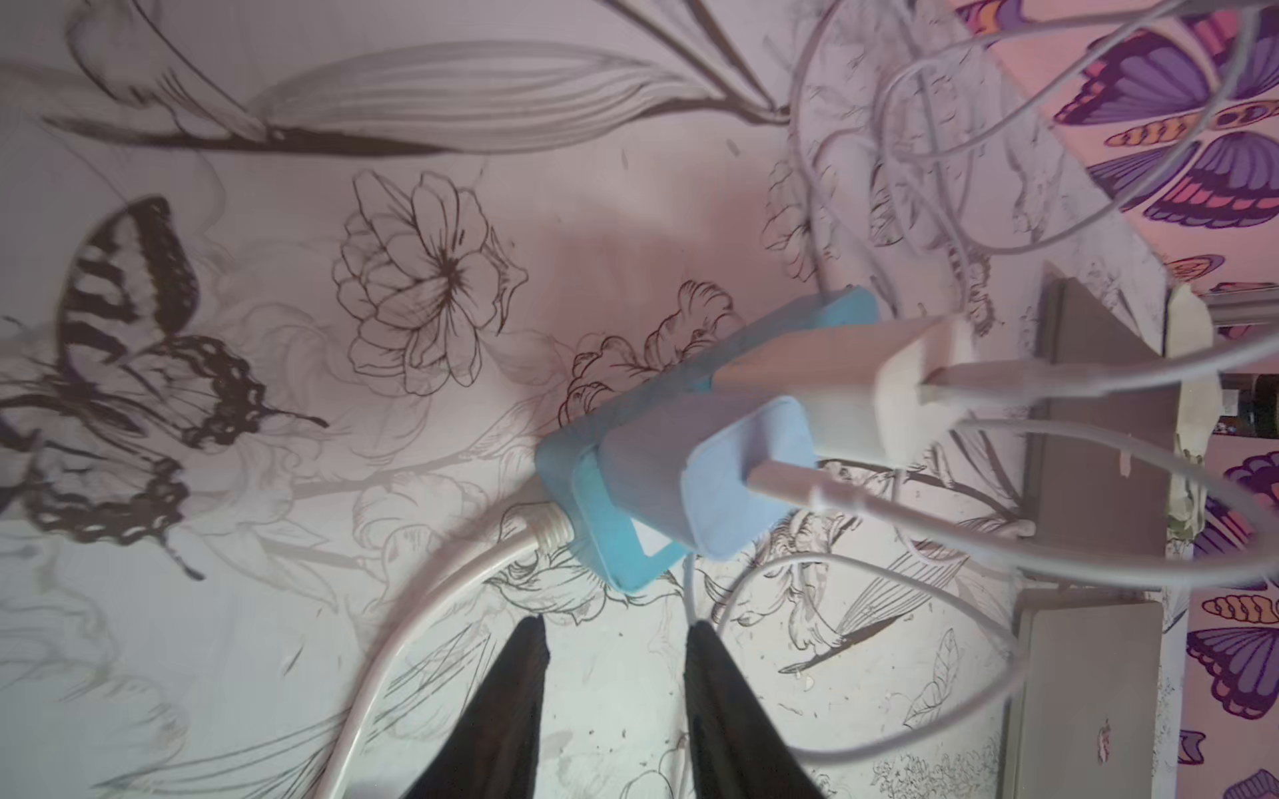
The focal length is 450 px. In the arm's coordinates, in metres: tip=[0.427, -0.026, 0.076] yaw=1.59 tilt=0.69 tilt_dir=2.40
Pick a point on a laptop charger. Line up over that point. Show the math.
Laptop charger: at (831, 387)
Where the gripper would land: (525, 554)
Gap right in the picture ~ 0.057 m
Gap up in the picture ~ 0.052 m
Picture right, in the arm's axes = (cos(yaw), sin(yaw)) = (cos(1.59), sin(1.59)) = (-0.019, 1.000)
Picture up, in the arm's axes = (-sin(yaw), cos(yaw)) = (-1.000, -0.019)
Move = gap right * picture right + gap up * picture up = 0.057 * (-0.019, 1.000) + 0.052 * (-1.000, -0.019) = (-0.053, 0.056) m
New position = tip + move = (0.427, -0.026) + (-0.053, 0.056) = (0.374, 0.030) m
Length of the move = sqrt((-0.053)**2 + 0.056**2) = 0.077 m
Lined up before moving (within 0.02 m)? 0.077 >= 0.02, so no
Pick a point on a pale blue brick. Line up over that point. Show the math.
Pale blue brick: at (706, 477)
Where the gripper would land: (525, 554)
Gap right in the picture ~ 0.020 m
Gap up in the picture ~ 0.033 m
Picture right, in the arm's axes = (cos(yaw), sin(yaw)) = (cos(1.59), sin(1.59)) = (-0.019, 1.000)
Picture up, in the arm's axes = (-sin(yaw), cos(yaw)) = (-1.000, -0.019)
Move = gap right * picture right + gap up * picture up = 0.020 * (-0.019, 1.000) + 0.033 * (-1.000, -0.019) = (-0.033, 0.019) m
New position = tip + move = (0.427, -0.026) + (-0.033, 0.019) = (0.394, -0.007) m
Length of the move = sqrt((-0.033)**2 + 0.019**2) = 0.038 m
Lined up before moving (within 0.02 m)? 0.038 >= 0.02, so no
